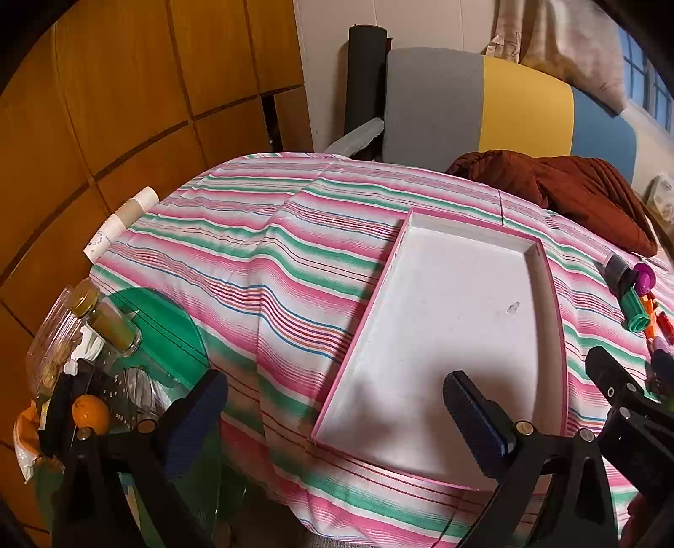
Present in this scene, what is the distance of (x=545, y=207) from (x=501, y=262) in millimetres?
287

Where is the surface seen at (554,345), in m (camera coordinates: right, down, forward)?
(0.209, 0.048, 0.176)

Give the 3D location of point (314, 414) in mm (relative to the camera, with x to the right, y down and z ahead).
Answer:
(-16, 95, 191)

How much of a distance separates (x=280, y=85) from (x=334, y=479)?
1.378m

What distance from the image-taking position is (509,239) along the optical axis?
0.927 ft

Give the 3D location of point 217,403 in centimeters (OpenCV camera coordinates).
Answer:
(-4.9, 4.5, 9.4)

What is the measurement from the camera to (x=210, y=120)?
679 mm

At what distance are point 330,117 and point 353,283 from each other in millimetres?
1318

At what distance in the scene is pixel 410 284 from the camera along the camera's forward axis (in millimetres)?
270

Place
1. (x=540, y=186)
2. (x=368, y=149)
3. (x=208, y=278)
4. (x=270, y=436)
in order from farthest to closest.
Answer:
(x=368, y=149) > (x=540, y=186) > (x=208, y=278) > (x=270, y=436)

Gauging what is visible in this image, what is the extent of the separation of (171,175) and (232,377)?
2.428 feet

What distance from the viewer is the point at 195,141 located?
66.2 cm

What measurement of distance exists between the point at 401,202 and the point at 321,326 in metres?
0.254

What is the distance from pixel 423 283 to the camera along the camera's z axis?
0.269 meters

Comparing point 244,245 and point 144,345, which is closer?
point 144,345

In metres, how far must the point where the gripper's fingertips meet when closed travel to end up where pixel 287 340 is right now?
0.120

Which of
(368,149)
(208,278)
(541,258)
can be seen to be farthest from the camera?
(368,149)

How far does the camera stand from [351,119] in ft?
3.208

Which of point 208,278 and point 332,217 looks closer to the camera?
point 208,278

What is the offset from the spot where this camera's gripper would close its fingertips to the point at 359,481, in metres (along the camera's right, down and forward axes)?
(0.019, 0.100, 0.021)

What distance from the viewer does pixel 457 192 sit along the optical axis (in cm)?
40.0

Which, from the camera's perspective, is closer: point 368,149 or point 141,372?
point 141,372

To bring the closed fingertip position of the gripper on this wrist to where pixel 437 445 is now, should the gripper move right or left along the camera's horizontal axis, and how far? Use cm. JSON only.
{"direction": "right", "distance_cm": 7.8}

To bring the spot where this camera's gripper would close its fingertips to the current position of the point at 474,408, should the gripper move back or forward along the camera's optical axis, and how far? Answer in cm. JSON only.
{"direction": "back", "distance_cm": 5.1}

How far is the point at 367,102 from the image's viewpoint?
0.887 meters

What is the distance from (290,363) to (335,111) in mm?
1401

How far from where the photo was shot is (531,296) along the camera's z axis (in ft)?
0.779
